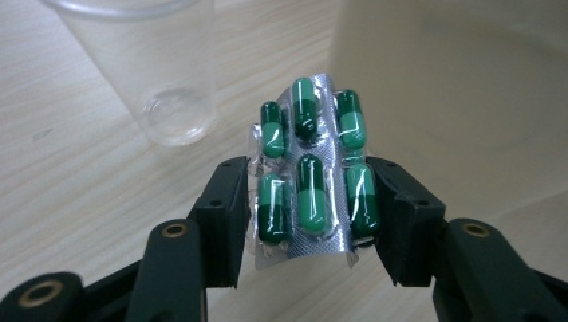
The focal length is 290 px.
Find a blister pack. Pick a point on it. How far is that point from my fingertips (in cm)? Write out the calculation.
Where the fingertips would meet: pixel (308, 180), depth ≈ 11.4 cm
Blister pack: pixel (314, 207), depth ≈ 7.8 cm
Ahead = object depth − fingertip depth = 7.8 − 11.4 = -3.6 cm
Right of the fingertips ≈ -0.1 cm
Down from the fingertips ≈ 0.5 cm
Distance = √(ahead² + right² + down²) = √((-3.6)² + (-0.1)² + 0.5²) = 3.6 cm
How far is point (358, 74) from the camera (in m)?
0.166
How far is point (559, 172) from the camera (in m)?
0.111
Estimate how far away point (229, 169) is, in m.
0.092
